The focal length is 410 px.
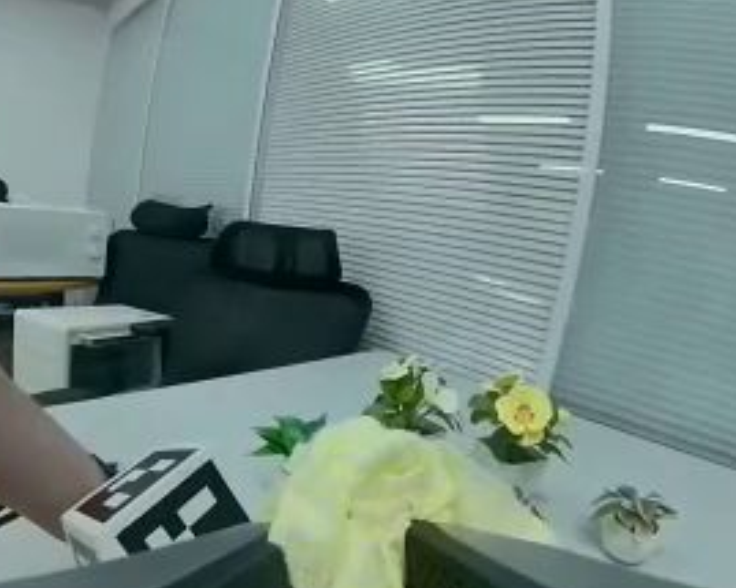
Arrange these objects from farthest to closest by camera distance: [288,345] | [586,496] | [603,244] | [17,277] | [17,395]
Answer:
[17,277] > [288,345] > [603,244] > [586,496] > [17,395]

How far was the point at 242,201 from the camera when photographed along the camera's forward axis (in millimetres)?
1523

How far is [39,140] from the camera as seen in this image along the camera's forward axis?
256.0 cm

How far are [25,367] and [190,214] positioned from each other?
834 mm

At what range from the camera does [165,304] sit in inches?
48.61

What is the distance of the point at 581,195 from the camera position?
78.8cm

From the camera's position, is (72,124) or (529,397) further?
(72,124)

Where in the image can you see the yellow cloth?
[351,553]

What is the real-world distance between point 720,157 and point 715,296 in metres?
0.263

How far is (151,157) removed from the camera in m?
2.071

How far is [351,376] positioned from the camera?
832 mm

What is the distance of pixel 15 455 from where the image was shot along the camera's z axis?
15.3 centimetres

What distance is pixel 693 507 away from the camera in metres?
0.455

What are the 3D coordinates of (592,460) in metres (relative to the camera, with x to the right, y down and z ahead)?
(0.361, 0.263, 0.582)

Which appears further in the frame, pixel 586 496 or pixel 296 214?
pixel 296 214

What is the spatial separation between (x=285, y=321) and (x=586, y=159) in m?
0.797

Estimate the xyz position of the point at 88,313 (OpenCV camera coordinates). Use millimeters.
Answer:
(-821, 48, 1068)

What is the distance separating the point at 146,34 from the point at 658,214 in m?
2.932
